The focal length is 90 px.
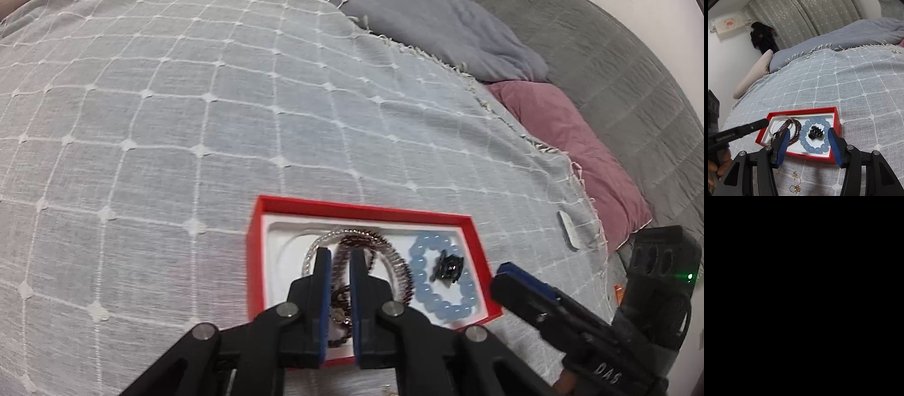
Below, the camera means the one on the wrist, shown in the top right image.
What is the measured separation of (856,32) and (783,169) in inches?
40.54

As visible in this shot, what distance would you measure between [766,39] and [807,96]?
224.0 centimetres

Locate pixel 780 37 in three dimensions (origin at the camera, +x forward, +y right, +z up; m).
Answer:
(1.905, -0.645, 1.521)

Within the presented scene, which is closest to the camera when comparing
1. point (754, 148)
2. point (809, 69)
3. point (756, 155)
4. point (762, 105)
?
point (756, 155)

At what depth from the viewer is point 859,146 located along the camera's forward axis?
132 millimetres

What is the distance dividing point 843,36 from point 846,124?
772 mm

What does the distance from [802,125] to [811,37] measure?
217.1cm

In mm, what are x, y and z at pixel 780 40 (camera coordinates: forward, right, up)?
(1974, -650, 1458)

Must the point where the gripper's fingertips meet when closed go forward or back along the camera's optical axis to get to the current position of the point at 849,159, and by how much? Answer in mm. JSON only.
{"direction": "back", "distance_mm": 67}

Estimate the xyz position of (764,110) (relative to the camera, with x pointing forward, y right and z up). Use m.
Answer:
(0.381, -0.186, -0.055)

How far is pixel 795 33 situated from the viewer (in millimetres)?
1799

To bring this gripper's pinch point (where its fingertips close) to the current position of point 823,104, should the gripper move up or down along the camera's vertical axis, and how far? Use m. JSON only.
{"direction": "up", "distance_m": 0.030}

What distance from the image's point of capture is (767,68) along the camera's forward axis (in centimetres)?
82.6

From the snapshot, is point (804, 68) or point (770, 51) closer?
point (804, 68)

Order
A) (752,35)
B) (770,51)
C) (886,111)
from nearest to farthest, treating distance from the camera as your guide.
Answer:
1. (886,111)
2. (770,51)
3. (752,35)

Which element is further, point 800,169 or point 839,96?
point 839,96

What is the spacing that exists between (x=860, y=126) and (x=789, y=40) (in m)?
2.36

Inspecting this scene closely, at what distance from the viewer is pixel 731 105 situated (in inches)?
47.88

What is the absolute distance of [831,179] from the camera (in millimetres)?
109

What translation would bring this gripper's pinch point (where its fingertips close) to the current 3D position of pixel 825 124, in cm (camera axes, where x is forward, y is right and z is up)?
(3.4, 2.9, 0.1)

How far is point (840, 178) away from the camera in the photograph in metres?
0.10

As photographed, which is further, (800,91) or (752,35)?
(752,35)

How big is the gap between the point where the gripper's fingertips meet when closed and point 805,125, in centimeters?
5.2

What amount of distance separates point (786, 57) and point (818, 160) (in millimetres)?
768

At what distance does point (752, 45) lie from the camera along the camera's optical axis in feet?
5.74

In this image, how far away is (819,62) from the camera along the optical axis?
497 mm

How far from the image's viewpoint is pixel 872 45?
1.290ft
